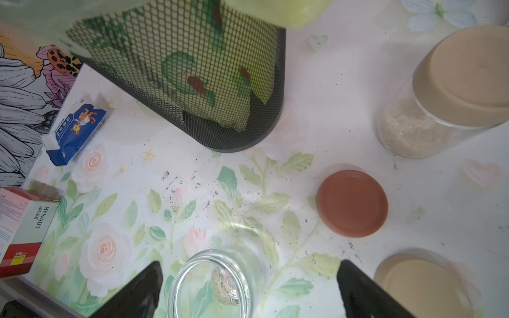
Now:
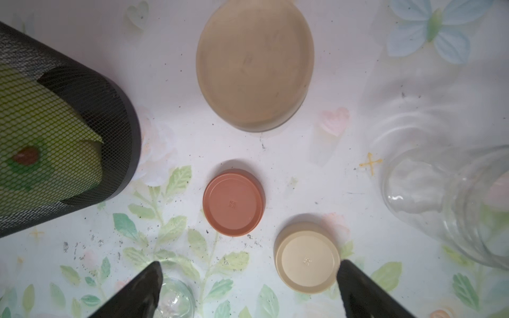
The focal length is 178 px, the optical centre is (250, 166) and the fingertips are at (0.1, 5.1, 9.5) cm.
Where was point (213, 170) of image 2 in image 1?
[335, 167]
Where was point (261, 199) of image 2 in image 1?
[385, 210]
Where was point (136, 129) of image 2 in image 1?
[280, 110]
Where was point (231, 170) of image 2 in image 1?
[358, 172]
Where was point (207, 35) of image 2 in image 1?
[454, 40]
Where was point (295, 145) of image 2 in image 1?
[431, 177]
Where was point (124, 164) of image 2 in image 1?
[257, 130]
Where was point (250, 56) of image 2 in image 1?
[484, 65]
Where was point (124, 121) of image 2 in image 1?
[279, 99]
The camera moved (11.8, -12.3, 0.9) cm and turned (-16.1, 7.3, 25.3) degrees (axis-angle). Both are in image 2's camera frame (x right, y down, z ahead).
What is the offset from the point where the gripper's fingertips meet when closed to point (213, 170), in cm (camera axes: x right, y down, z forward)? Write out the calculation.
Match in image 1: (335, 167)
Lens distortion: small
With the camera's turn undone = (335, 167) rotated by (16.1, -7.3, -25.3) degrees = (295, 86)
Disparity in y = 86 − 170 = -84 px
Pixels from centre = 86 − 166 = -80 px
Depth = (focal length × move down − pixels from centre × move ahead) / disparity = (178 × (-12.3) − (-80) × 0.9) / (-84) = (-2189.4 − (-72)) / (-84) = -2117.4 / (-84) = 25.2 cm
Right of the camera = (x − centre x) × depth / focal length = (213 − 250) × 25.2 / 178 = -5.2 cm
Down from the camera = (y − centre y) × depth / focal length = (170 − 166) × 25.2 / 178 = 0.6 cm
From the fingertips = (right, down, depth) − fingertips = (-5.2, 0.6, 25.2) − (0.1, 5.1, 9.5) = (-5.3, -4.5, 15.7) cm
Is that point where the fingertips would close? no
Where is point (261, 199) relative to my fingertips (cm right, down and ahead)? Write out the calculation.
Match in image 1: (385, 210)
Lens distortion: small
With the camera's turn undone = (385, 210) rotated by (16.1, -7.3, -25.3) degrees = (349, 107)
Disparity in y = 107 − 199 = -92 px
Pixels from centre = 107 − 166 = -59 px
Depth = (focal length × move down − pixels from centre × move ahead) / disparity = (178 × (-12.3) − (-59) × 0.9) / (-92) = (-2189.4 − (-53.1)) / (-92) = -2136.3 / (-92) = 23.2 cm
Right of the camera ≈ 1.5 cm
Down from the camera ≈ 4.1 cm
From the fingertips = (right, down, depth) − fingertips = (1.5, 4.1, 23.2) − (0.1, 5.1, 9.5) = (1.4, -1.0, 13.7) cm
Is that point where the fingertips would close? no
